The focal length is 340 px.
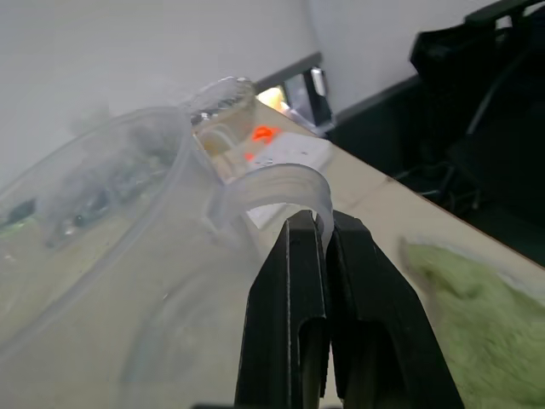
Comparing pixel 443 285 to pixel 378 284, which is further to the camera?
pixel 443 285

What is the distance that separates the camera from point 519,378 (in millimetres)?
172

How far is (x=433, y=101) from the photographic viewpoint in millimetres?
896

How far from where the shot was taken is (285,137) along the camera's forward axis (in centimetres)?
47.5

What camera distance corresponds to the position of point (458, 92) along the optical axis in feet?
2.96

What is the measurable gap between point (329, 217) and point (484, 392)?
0.17m

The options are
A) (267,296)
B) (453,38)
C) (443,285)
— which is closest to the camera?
(267,296)

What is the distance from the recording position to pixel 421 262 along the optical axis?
251 millimetres

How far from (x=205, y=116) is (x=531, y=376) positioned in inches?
19.55

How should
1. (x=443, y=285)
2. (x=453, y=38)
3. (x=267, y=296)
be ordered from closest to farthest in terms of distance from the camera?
(x=267, y=296)
(x=443, y=285)
(x=453, y=38)

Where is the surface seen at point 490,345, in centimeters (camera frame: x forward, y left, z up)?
(18.7, -12.5, -8.1)

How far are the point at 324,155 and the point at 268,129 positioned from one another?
12.2cm

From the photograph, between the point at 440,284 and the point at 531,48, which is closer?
the point at 440,284

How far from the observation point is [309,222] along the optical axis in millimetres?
82

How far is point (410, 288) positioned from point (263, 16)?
0.89 meters

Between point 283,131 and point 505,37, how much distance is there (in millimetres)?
755

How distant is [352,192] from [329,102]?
66.3 centimetres

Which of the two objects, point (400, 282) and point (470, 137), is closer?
point (400, 282)

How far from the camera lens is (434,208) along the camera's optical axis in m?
0.30

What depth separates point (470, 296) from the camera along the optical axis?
0.21 metres

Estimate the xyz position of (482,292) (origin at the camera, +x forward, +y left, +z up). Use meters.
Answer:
(0.209, -0.134, -0.056)

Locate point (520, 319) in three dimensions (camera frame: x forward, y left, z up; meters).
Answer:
(0.190, -0.144, -0.067)

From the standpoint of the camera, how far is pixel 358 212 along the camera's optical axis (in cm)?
33.9
